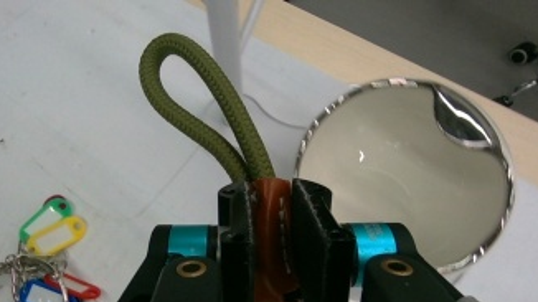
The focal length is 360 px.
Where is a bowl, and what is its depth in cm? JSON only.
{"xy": [413, 190], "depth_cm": 28.3}
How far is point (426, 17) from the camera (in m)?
1.23
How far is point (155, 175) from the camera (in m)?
0.33
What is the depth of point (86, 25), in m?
0.40
